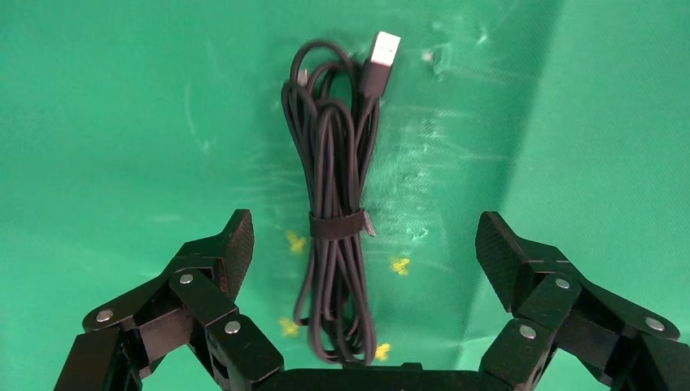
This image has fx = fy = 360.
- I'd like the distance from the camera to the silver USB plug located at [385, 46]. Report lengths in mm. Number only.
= 175
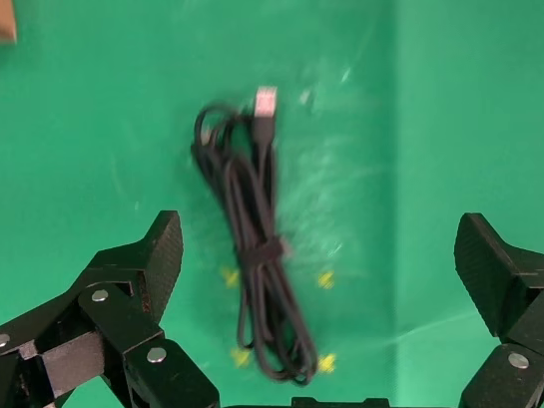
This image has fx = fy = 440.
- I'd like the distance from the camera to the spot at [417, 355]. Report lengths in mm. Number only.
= 299
